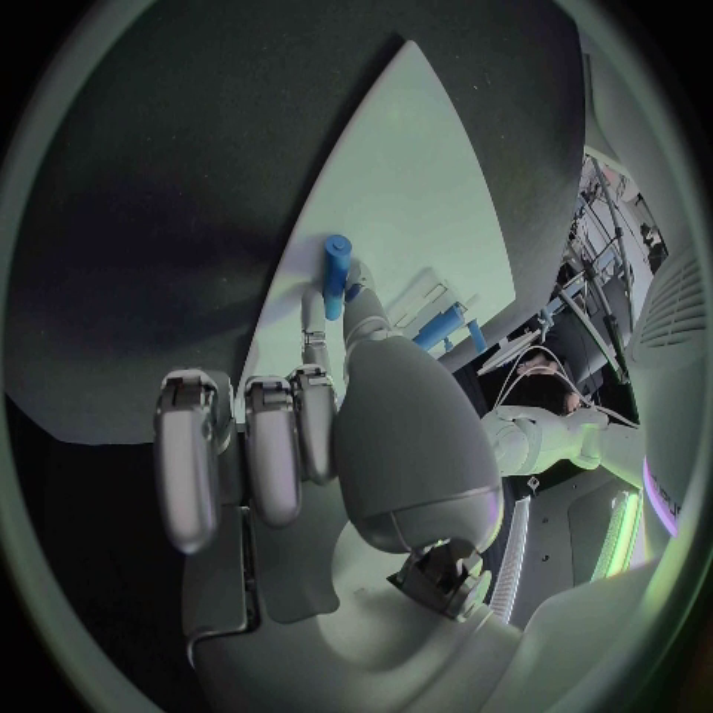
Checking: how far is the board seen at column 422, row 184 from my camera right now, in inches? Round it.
4 inches
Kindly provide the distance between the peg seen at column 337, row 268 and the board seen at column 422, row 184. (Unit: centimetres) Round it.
6 centimetres
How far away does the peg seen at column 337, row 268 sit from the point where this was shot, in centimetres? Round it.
10 centimetres
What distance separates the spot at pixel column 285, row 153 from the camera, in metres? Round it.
0.06 metres
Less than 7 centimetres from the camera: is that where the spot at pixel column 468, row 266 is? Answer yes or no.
No
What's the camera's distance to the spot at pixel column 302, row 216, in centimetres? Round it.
9 centimetres
